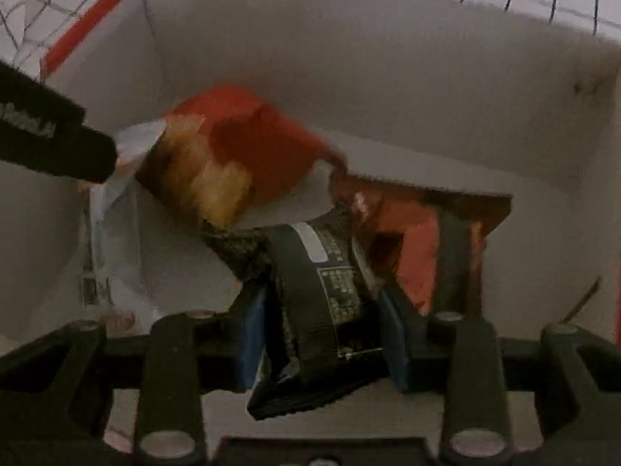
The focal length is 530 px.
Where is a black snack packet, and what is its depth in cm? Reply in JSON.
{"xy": [322, 315], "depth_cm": 11.9}
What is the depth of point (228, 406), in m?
0.21
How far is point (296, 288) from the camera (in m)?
0.12
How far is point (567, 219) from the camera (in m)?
0.26
